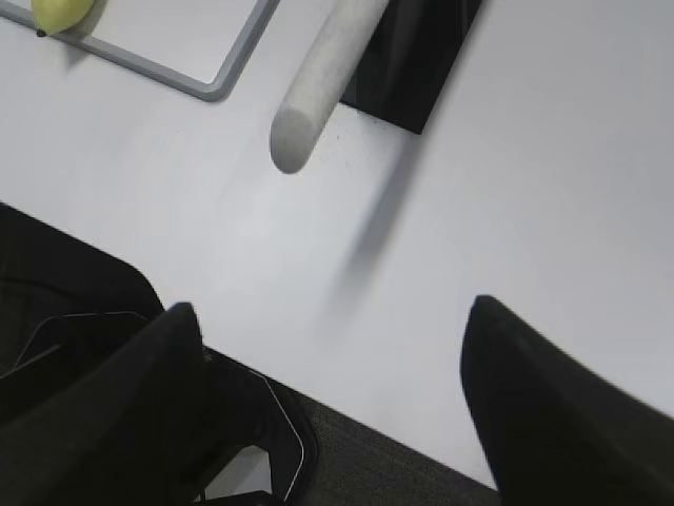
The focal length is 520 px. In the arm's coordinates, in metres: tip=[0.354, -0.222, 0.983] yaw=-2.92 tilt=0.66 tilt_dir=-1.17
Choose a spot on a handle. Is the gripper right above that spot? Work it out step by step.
Handle: at (329, 65)
Going straight down, the gripper lands at: (372, 345)
Offset right in the picture ≈ -0.009 m
Offset up in the picture ≈ 0.108 m
Picture right, in the arm's axes = (cos(yaw), sin(yaw)) = (cos(-2.92), sin(-2.92)) = (-0.976, -0.220)
Picture up, in the arm's axes = (-sin(yaw), cos(yaw)) = (0.220, -0.976)
Move = offset right × picture right + offset up × picture up = -0.009 × (-0.976, -0.220) + 0.108 × (0.220, -0.976) = (0.033, -0.103) m
New position = tip + move = (0.354, -0.222) + (0.033, -0.103) = (0.387, -0.325) m
Distance to move = √(0.033² + (-0.103)²) = 0.108 m
Lined up (within 0.02 m)? 0.108 ≥ 0.02, so no
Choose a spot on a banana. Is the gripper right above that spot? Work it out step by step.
Banana: at (57, 16)
Going straight down, the gripper lands at: (372, 345)
Offset right in the picture ≈ -0.201 m
Offset up in the picture ≈ 0.214 m
Picture right, in the arm's axes = (cos(yaw), sin(yaw)) = (cos(-2.92), sin(-2.92)) = (-0.976, -0.220)
Picture up, in the arm's axes = (-sin(yaw), cos(yaw)) = (0.220, -0.976)
Move = offset right × picture right + offset up × picture up = -0.201 × (-0.976, -0.220) + 0.214 × (0.220, -0.976) = (0.243, -0.165) m
New position = tip + move = (0.354, -0.222) + (0.243, -0.165) = (0.597, -0.387) m
Distance to move = √(0.243² + (-0.165)²) = 0.294 m
Lined up (within 0.02 m)? 0.294 ≥ 0.02, so no
